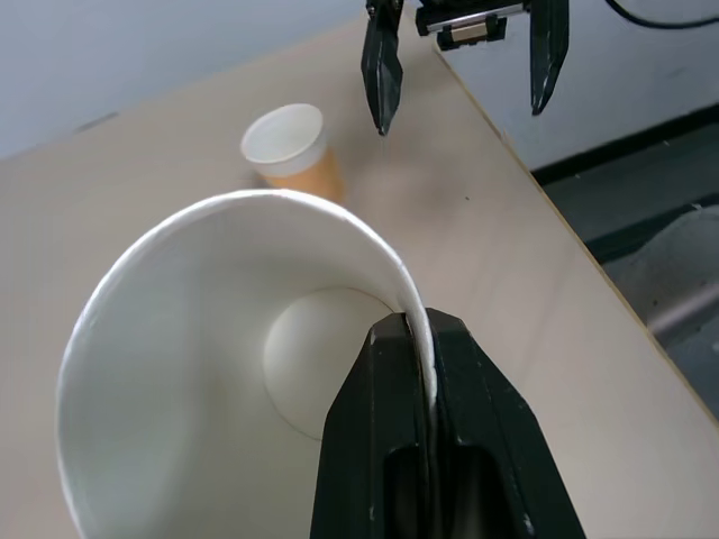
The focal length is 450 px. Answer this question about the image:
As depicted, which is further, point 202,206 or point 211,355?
point 211,355

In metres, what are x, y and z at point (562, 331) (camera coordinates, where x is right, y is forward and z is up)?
(0.133, 0.291, -0.040)

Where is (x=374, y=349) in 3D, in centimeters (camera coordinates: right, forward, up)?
(0.2, 7.3, -1.3)

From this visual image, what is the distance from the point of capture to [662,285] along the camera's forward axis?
1.306 feet

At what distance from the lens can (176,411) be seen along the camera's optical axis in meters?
0.107

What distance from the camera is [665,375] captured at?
0.264m

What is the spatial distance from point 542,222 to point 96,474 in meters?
0.324

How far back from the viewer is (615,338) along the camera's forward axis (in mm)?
282

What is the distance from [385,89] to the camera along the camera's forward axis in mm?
204

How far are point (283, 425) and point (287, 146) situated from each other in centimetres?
23.7

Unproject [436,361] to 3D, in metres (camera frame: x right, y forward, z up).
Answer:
(0.012, 0.071, -0.014)

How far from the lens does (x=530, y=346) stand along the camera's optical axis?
0.955ft

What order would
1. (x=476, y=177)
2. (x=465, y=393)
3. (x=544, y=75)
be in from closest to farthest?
(x=465, y=393) < (x=544, y=75) < (x=476, y=177)

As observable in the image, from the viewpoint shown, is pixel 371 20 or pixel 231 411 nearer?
pixel 231 411

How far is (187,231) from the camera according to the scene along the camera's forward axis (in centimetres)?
7.9

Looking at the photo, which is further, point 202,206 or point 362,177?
point 362,177

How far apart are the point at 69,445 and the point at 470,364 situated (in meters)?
0.072

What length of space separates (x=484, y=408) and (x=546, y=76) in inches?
6.55

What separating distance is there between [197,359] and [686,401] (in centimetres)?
27.7

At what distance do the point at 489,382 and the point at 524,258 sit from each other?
0.908 feet

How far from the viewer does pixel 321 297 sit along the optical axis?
0.481ft

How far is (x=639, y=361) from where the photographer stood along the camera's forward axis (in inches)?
10.71

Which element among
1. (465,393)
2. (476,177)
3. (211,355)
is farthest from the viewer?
(476,177)
